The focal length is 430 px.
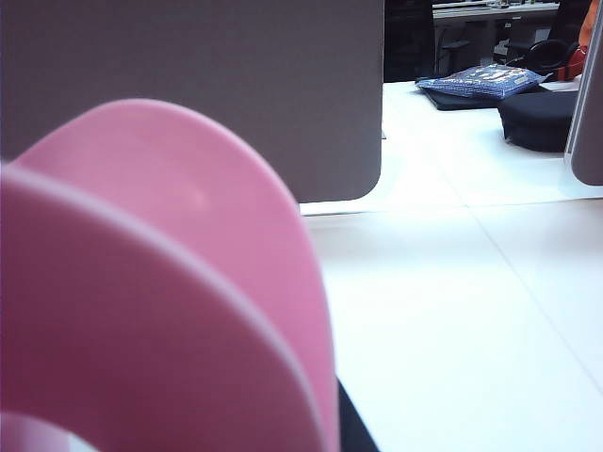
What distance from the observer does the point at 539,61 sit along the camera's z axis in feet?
3.389

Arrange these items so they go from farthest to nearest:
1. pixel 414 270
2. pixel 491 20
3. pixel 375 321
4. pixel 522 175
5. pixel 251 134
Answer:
pixel 491 20, pixel 522 175, pixel 251 134, pixel 414 270, pixel 375 321

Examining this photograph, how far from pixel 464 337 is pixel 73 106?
1.337ft

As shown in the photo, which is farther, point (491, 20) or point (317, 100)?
point (491, 20)

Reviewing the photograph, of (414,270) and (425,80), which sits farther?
(425,80)

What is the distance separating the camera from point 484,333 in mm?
311

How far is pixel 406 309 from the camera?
13.39 inches

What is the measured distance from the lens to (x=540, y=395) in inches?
10.33

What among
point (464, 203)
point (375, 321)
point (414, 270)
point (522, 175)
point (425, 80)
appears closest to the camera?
point (375, 321)

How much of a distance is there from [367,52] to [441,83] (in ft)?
2.007

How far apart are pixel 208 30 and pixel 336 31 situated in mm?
114

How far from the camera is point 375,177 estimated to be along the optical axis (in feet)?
1.499

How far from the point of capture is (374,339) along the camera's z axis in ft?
1.028

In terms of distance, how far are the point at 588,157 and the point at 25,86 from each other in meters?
0.566

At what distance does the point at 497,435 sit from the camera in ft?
0.793

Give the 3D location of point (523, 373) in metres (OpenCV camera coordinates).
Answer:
(0.140, 0.096, 0.278)

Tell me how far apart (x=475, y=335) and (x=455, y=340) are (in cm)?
1.6

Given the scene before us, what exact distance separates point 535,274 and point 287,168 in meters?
0.252

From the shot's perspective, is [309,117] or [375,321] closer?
[375,321]

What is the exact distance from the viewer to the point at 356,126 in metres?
0.427

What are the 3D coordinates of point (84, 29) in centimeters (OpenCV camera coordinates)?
(-19.8, -17.3, 38.2)

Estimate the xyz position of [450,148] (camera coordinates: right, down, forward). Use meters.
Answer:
(0.220, -0.117, 0.656)

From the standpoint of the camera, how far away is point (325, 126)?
42.7 cm
